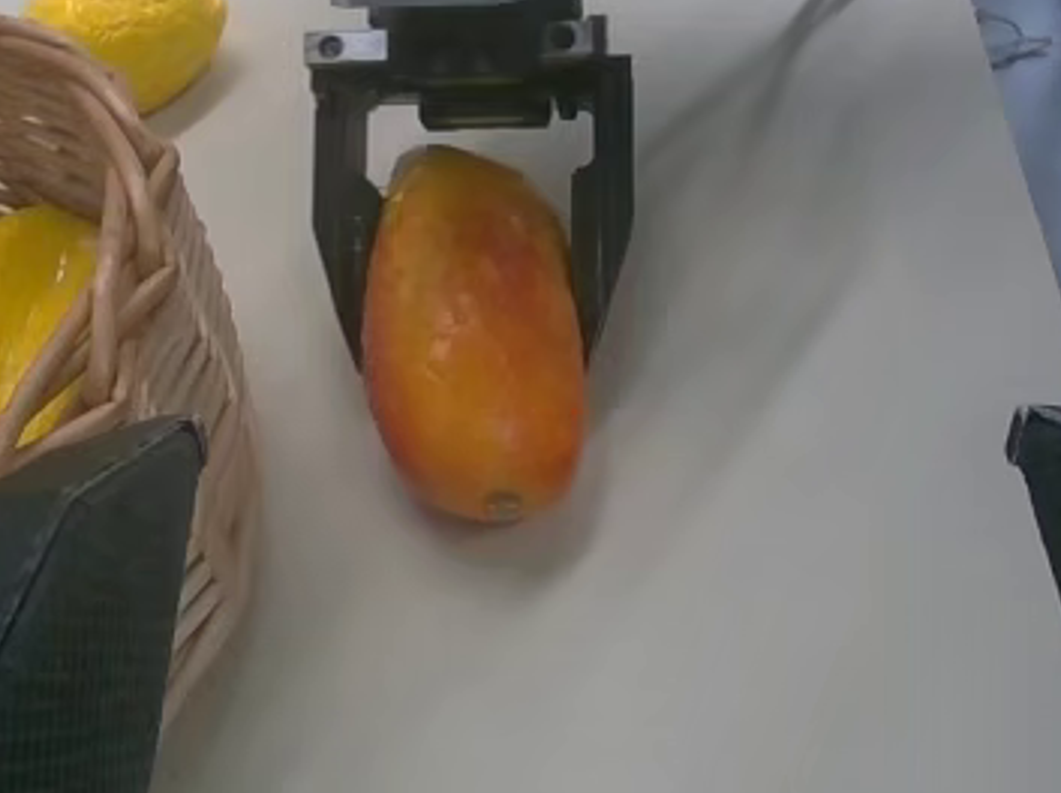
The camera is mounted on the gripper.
Q1. Taking the top-left corner as the origin, which would have the maximum y pixel coordinate, the lemon or the mango?
A1. The mango

Q2. Ranked by vertical place in the image, with rank 1 nearest the top edge, which of the mango or the lemon has the lower-numbered rank?
A2. The lemon

Q3. Turning the picture a quarter turn clockwise, is the mango then above or below the lemon?
A3. Below

Q4. Is pulling the mango to the right in the photo a way to move it away from the lemon?
A4. Yes

